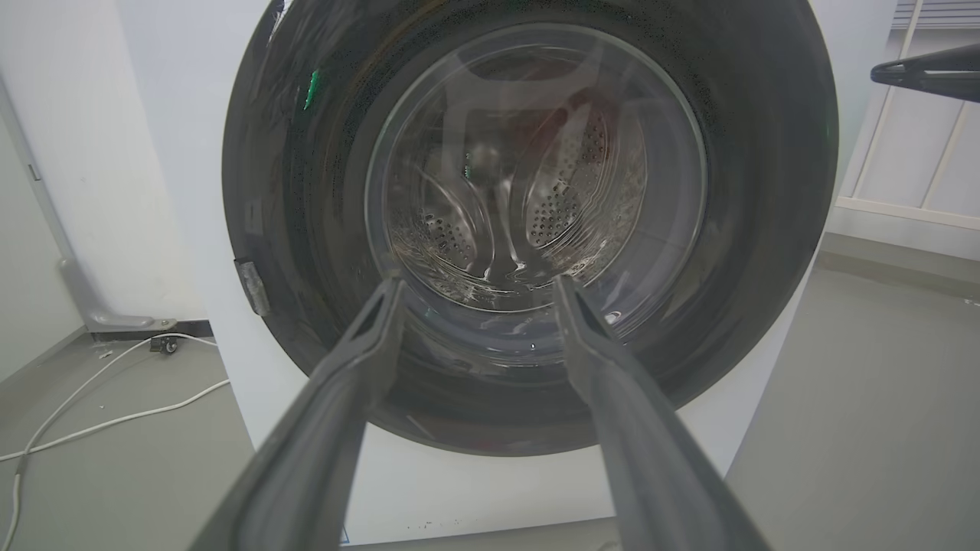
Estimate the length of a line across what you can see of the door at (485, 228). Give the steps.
Actual size ≈ 49.8 cm
Edges: (227, 228), (822, 228)
Size in the image = 822 - 227 = 595 px
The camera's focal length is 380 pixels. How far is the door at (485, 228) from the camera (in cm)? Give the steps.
Depth = focal length × actual size / size in the image = 380 × 49.8 / 595 = 31.8 cm
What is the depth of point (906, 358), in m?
0.90
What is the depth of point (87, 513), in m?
0.58
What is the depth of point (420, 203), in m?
0.36
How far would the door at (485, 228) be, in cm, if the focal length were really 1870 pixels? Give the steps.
Depth = focal length × actual size / size in the image = 1870 × 49.8 / 595 = 156.5 cm
